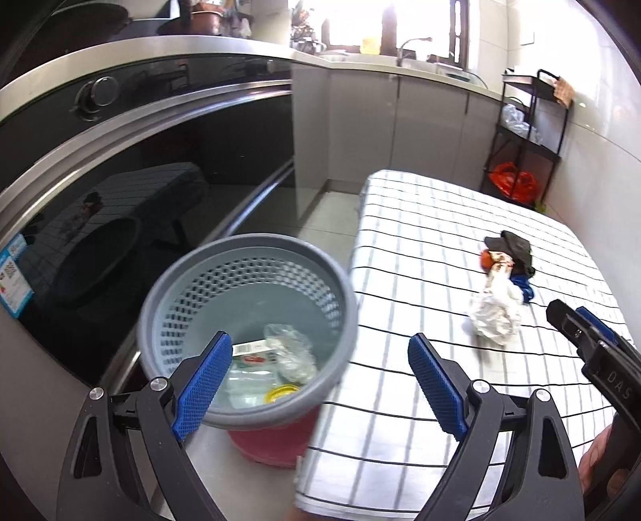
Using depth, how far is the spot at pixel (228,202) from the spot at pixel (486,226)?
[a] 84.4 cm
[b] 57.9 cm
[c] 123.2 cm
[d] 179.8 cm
[b] 57.9 cm
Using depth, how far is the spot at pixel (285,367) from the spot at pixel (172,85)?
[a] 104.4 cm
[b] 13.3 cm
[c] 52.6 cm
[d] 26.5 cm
[c] 52.6 cm
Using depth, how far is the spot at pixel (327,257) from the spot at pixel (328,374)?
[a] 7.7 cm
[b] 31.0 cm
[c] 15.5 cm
[c] 15.5 cm
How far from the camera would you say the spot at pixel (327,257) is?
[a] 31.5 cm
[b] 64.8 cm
[a] 31.5 cm
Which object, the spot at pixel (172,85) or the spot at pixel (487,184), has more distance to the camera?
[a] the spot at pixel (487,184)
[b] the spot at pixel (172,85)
[a] the spot at pixel (487,184)
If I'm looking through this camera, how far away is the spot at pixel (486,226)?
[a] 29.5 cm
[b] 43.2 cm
[b] 43.2 cm
